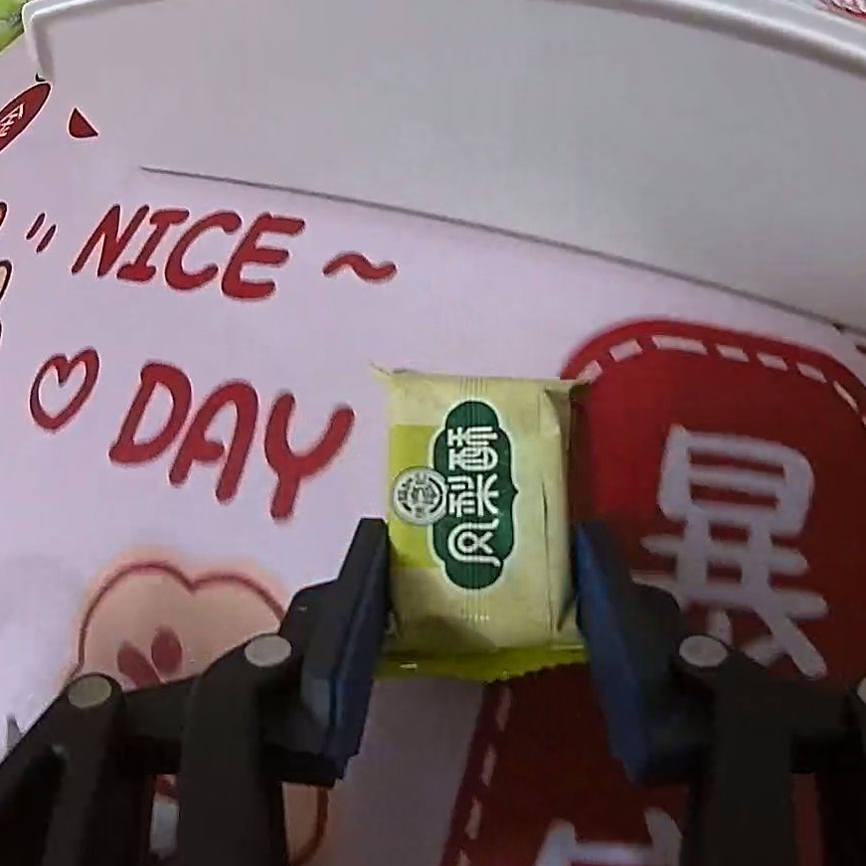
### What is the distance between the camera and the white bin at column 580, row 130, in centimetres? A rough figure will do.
It's 11 cm away.

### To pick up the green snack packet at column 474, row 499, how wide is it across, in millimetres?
roughly 35 mm

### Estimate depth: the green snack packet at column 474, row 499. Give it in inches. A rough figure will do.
It's roughly 5 in from the lens.

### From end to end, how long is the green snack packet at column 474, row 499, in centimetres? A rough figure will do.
Around 5 cm long.

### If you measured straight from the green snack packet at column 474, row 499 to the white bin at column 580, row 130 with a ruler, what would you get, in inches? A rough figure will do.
approx 3 in

